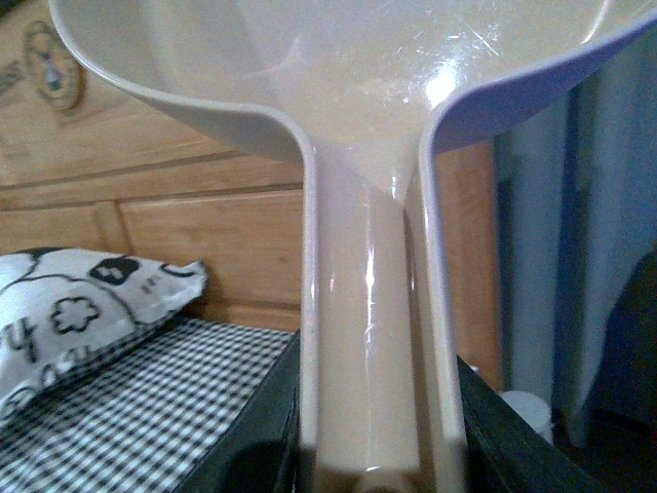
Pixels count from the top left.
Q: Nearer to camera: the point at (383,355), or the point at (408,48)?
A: The point at (383,355) is closer.
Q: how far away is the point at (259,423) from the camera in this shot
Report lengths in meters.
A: 0.068m, roughly.
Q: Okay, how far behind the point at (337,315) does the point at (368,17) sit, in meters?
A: The gap is 0.084m.
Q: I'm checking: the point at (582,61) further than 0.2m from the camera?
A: No.
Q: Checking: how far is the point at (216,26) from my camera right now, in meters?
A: Roughly 0.195m.
